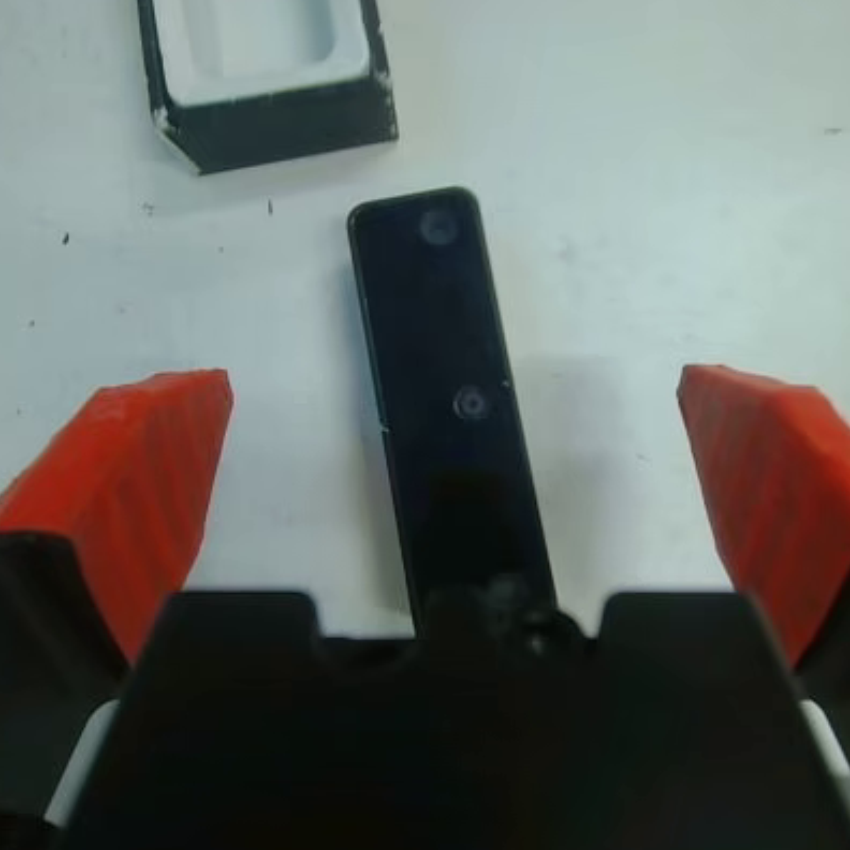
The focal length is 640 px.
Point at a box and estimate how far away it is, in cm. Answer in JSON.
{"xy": [252, 22], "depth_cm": 14.8}
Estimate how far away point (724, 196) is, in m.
0.145
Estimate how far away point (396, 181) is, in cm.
14.7
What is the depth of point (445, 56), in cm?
15.0
